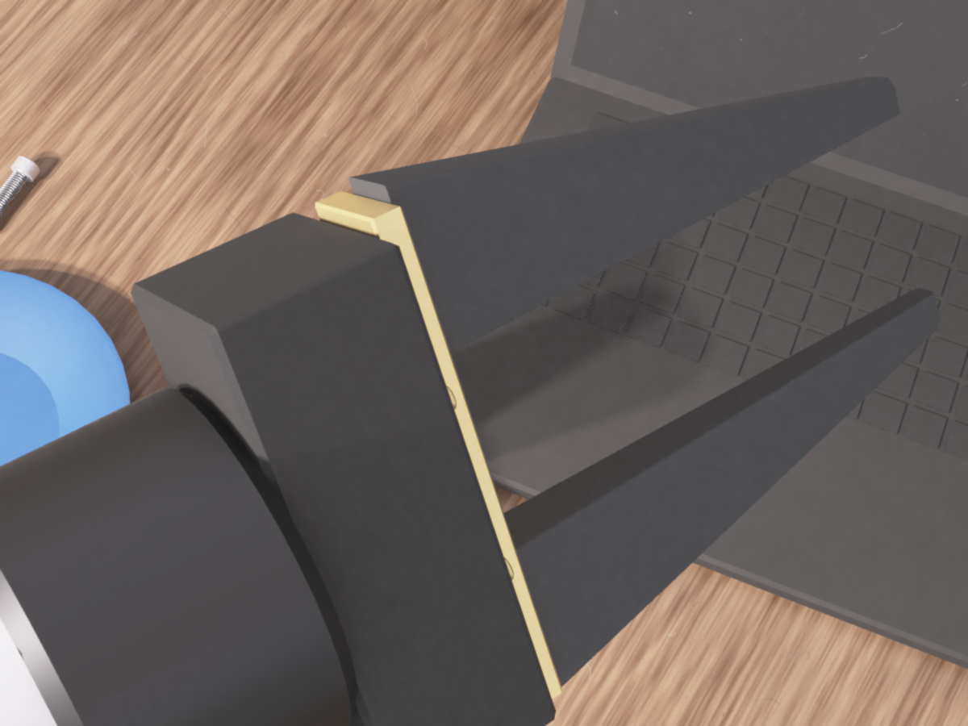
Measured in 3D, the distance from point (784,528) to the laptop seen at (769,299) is 0.114 metres.
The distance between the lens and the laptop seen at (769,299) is 0.714 metres.
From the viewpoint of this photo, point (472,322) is 0.259 metres away.
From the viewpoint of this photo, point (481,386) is 0.695 metres away.
